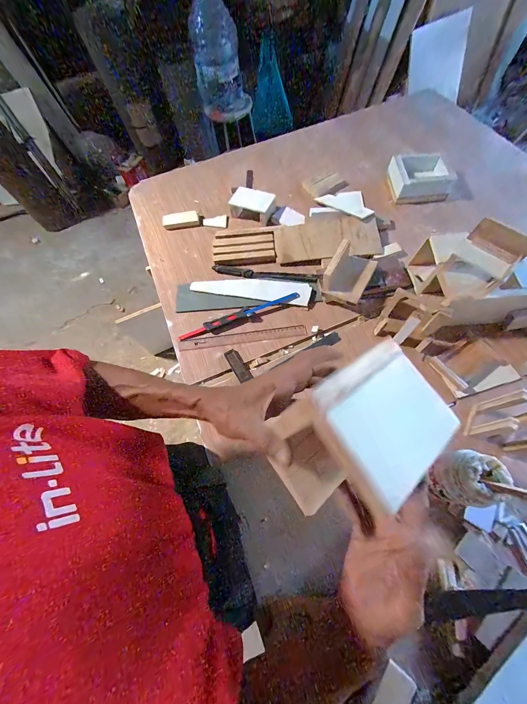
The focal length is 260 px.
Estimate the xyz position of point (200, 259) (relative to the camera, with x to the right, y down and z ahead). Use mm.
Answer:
(-177, -260, 740)

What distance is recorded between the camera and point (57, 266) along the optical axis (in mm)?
1816

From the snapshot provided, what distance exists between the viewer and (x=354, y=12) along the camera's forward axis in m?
1.452

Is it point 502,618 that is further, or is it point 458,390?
point 458,390

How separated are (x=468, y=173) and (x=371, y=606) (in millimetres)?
1118

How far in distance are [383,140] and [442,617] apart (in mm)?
1196

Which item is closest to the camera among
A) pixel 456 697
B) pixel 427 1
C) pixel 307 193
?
pixel 456 697

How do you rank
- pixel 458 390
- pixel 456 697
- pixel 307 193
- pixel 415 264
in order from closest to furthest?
1. pixel 456 697
2. pixel 458 390
3. pixel 415 264
4. pixel 307 193

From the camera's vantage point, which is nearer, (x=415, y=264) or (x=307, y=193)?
(x=415, y=264)

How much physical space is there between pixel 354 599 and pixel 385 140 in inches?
45.68

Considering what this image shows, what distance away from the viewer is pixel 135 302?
5.623ft

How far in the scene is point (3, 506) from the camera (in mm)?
268

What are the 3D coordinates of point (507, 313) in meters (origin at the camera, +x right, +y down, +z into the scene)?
(0.541, -0.085, 0.584)

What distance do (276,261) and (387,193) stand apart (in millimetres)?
509

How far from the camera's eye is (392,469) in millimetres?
190

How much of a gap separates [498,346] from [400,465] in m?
0.580

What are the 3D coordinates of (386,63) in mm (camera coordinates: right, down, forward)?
(779, -1831, 1672)

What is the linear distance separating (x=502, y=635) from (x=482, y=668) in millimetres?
51

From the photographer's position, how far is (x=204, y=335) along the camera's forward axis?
642 mm

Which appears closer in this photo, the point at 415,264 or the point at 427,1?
the point at 415,264

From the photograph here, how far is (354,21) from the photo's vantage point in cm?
149.6

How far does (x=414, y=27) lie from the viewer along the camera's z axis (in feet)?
4.891

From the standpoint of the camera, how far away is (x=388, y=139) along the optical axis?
0.865 m
